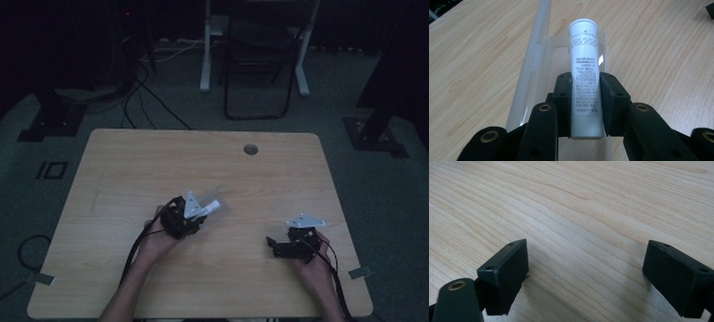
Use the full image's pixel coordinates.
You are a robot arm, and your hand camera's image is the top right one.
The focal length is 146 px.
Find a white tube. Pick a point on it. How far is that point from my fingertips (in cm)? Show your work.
Where the fingertips would meet: at (584, 89), depth: about 11.2 cm
White tube: at (584, 72), depth: about 9.8 cm
Forward = object depth - fingertip depth = 9.8 - 11.2 = -1.4 cm
Right of the fingertips: about -0.1 cm
Down from the fingertips: about -1.2 cm
Straight-line distance = sqrt(forward^2 + right^2 + down^2) = sqrt((-1.4)^2 + (-0.1)^2 + (-1.2)^2) = 1.8 cm
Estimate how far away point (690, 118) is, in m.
0.131
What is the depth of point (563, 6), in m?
0.239
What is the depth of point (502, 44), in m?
0.222
